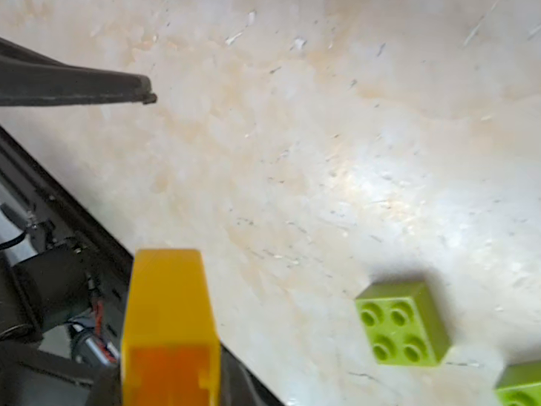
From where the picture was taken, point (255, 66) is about 11.9 inches away.
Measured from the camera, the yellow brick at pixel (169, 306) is 3.7 inches away.
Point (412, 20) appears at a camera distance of 9.6 inches.
